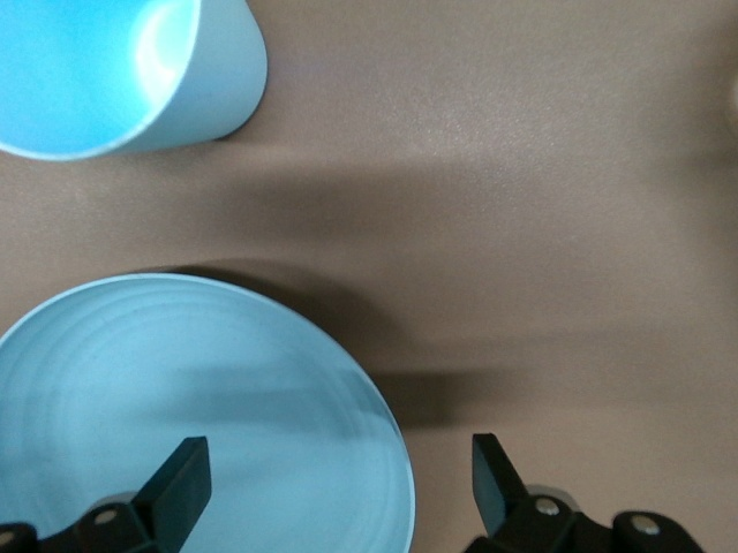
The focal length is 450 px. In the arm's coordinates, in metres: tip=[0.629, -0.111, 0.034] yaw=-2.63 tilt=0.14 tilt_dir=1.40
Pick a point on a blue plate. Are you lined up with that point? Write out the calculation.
Blue plate: pixel (174, 416)
Going straight down, the gripper lands at: (352, 397)
Offset right in the picture: about -0.085 m
Offset up in the picture: about -0.015 m
Picture right, in the arm's axes = (cos(yaw), sin(yaw)) = (cos(-2.63), sin(-2.63)) = (-0.872, -0.490)
Picture up, in the arm's axes = (-sin(yaw), cos(yaw)) = (0.490, -0.872)
Move = offset right * picture right + offset up * picture up = -0.085 * (-0.872, -0.490) + (-0.015) * (0.490, -0.872) = (0.067, 0.055) m
Goal = tip + move = (0.629, -0.111) + (0.067, 0.055) = (0.696, -0.056) m
Length of the move = sqrt(0.067^2 + 0.055^2) = 0.087 m
Lined up (within 0.02 m)? 0.087 >= 0.02, so no
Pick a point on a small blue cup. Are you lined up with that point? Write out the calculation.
Small blue cup: pixel (127, 69)
Going straight down, the gripper lands at: (352, 397)
Offset right in the picture: about -0.085 m
Offset up in the picture: about 0.136 m
Picture right, in the arm's axes = (cos(yaw), sin(yaw)) = (cos(-2.63), sin(-2.63)) = (-0.872, -0.490)
Picture up, in the arm's axes = (-sin(yaw), cos(yaw)) = (0.490, -0.872)
Move = offset right * picture right + offset up * picture up = -0.085 * (-0.872, -0.490) + 0.136 * (0.490, -0.872) = (0.141, -0.077) m
Goal = tip + move = (0.629, -0.111) + (0.141, -0.077) = (0.770, -0.188) m
Length of the move = sqrt(0.141^2 + (-0.077)^2) = 0.161 m
Lined up (within 0.02 m)? 0.161 >= 0.02, so no
